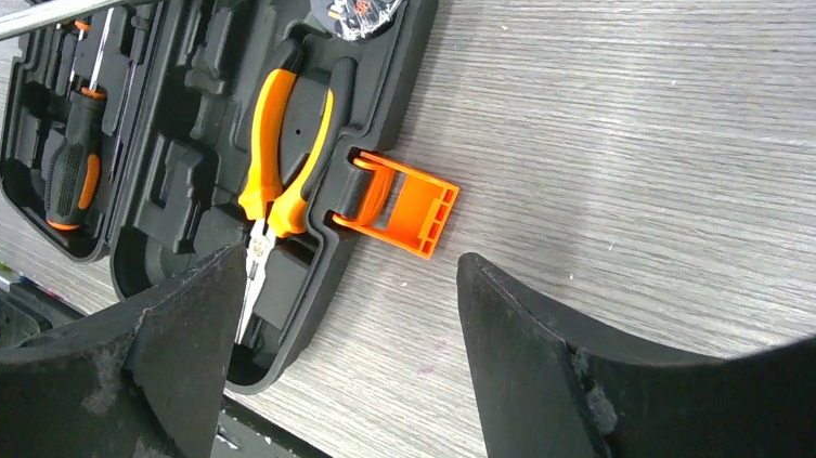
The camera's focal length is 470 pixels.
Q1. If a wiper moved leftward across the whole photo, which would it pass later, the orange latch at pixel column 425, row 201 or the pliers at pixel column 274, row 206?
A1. The pliers.

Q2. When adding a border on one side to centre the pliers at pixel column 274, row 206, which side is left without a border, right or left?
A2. Right.

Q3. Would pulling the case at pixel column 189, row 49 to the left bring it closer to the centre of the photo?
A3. No.

